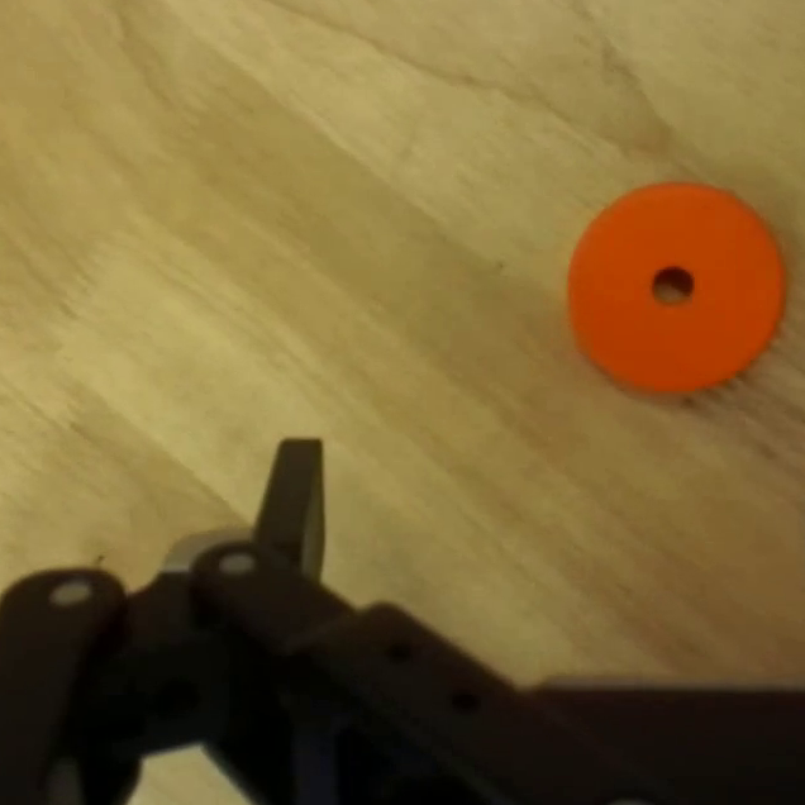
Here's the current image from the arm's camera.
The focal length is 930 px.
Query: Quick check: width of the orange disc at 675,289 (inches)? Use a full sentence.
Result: The orange disc at 675,289 has a width of 1.4 inches.
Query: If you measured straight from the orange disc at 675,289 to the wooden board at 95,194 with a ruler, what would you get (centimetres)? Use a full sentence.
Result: The real-world distance between the orange disc at 675,289 and the wooden board at 95,194 is approximately 11.9 centimetres.
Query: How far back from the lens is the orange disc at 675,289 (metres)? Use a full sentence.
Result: From where the picture was taken, the orange disc at 675,289 is about 0.167 metres away.
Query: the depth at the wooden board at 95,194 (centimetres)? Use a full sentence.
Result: The camera sees the wooden board at 95,194 at a depth of 19.6 centimetres.
